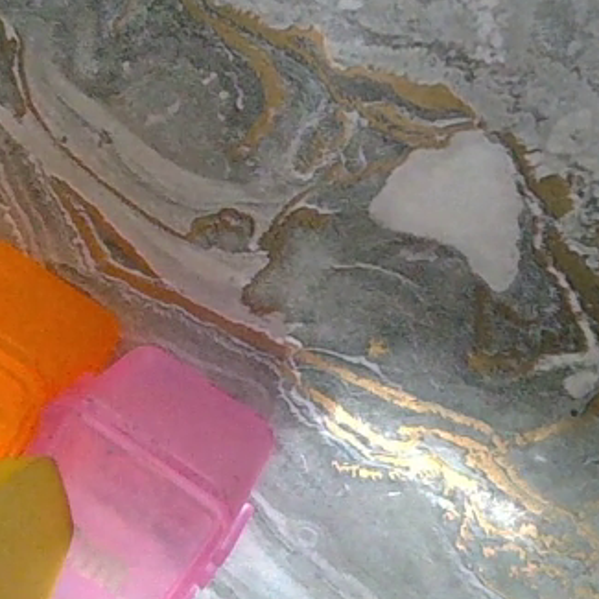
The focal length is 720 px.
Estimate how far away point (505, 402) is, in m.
0.101
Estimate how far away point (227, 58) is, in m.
0.099
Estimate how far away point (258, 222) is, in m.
0.103
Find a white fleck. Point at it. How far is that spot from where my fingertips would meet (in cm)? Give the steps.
Where the fingertips would meet: at (346, 483), depth ≈ 9.3 cm
White fleck: at (452, 196), depth ≈ 9.6 cm
Forward = object depth - fingertip depth = 9.6 - 9.3 = 0.3 cm
Right of the fingertips ≈ 1.4 cm
Down from the fingertips ≈ -3.7 cm
Total distance = √(forward² + right² + down²) = √(0.3² + 1.4² + (-3.7)²) = 4.0 cm
